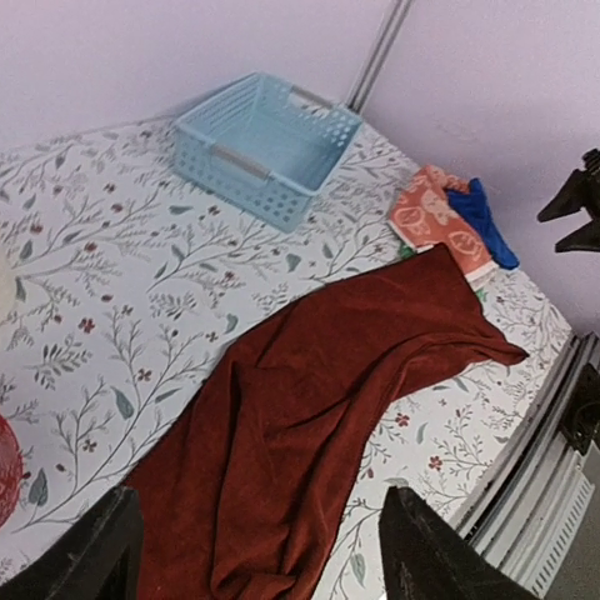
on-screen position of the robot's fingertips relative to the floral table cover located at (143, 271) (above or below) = Below.
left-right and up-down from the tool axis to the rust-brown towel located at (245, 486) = Left 1 cm / down 21 cm.
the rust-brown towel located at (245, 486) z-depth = 34 cm.
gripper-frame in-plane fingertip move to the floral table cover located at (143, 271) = Left 13 cm / down 9 cm.
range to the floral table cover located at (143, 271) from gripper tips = 40 cm.
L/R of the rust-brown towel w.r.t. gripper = Left.
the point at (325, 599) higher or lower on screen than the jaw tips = Lower.
